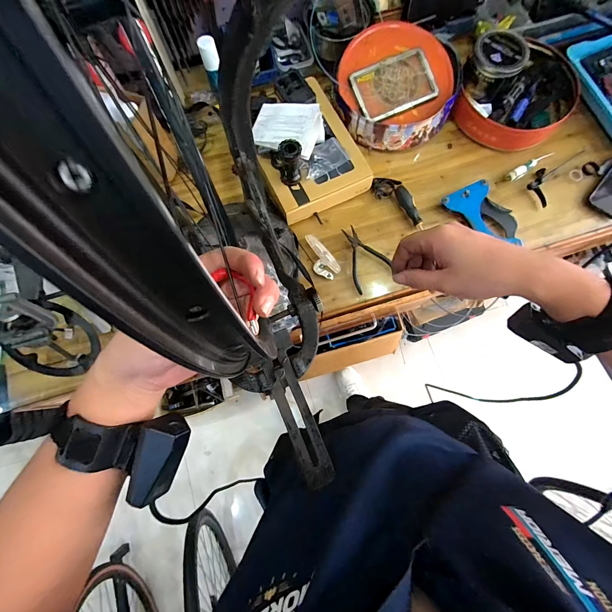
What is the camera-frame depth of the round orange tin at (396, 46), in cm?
74.4
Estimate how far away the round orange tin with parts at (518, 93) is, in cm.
73.4
